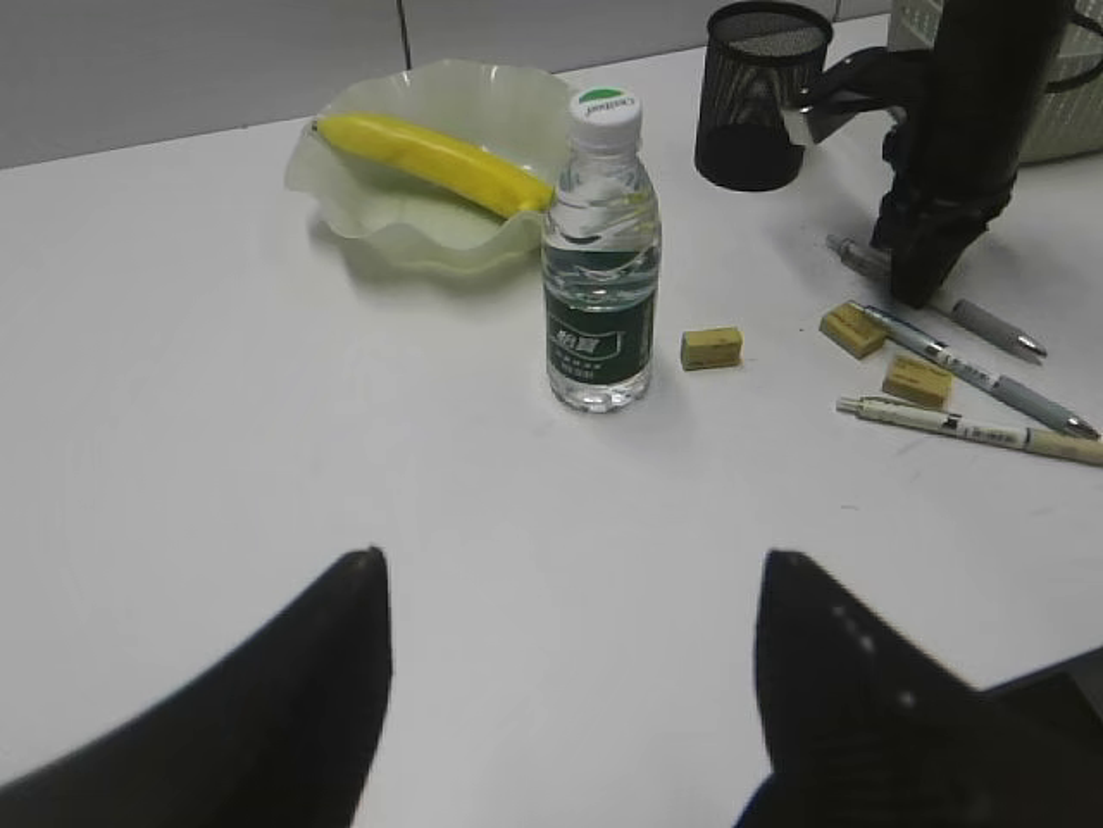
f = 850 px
Give me the width of the bottle, please. A rough figure will do. 6 cm.
So how far away from us is the bottle in this picture? A rough figure will do. 39 cm.
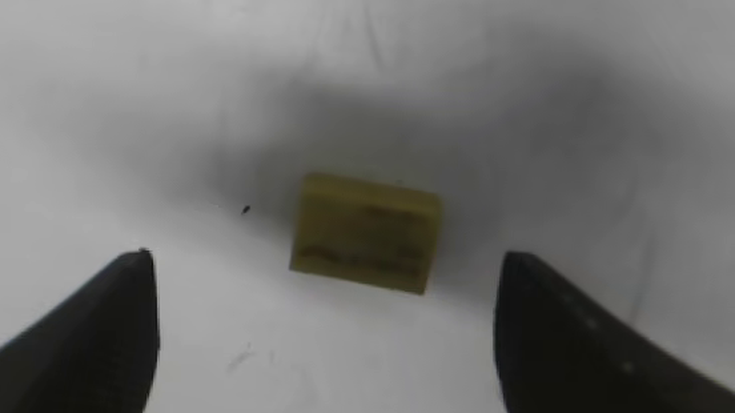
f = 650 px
Give me the width of the eraser, please. A rough figure will do. 3 cm.
So how far away from us is the eraser in this picture? A rough figure will do. 14 cm.
